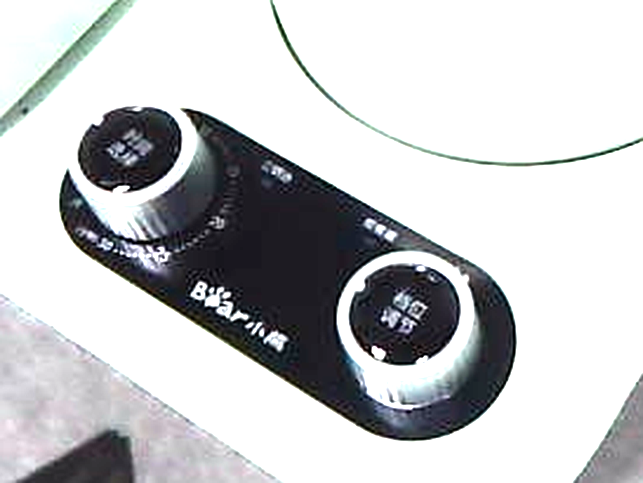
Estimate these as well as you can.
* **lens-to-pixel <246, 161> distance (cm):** 30
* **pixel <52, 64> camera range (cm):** 32
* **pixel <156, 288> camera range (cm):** 28
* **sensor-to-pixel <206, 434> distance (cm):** 33
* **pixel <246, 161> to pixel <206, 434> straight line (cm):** 9
